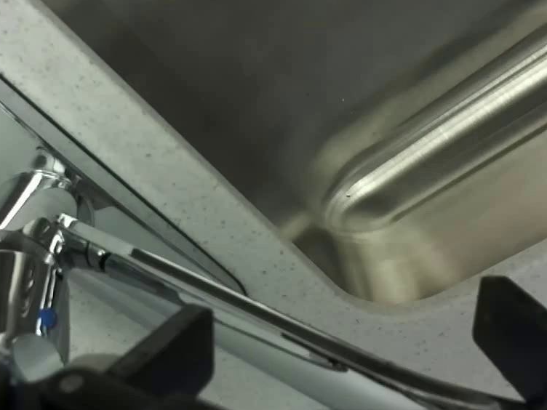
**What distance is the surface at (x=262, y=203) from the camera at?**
approximately 42 cm

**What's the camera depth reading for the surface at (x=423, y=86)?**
approximately 39 cm

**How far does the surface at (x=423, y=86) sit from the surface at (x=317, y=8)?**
approximately 9 cm

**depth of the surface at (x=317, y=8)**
approximately 37 cm

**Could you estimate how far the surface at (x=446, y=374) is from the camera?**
approximately 34 cm

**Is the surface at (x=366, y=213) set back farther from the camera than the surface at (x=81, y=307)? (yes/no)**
yes

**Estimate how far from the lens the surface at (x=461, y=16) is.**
approximately 38 cm

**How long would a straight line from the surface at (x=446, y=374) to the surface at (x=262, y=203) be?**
approximately 18 cm

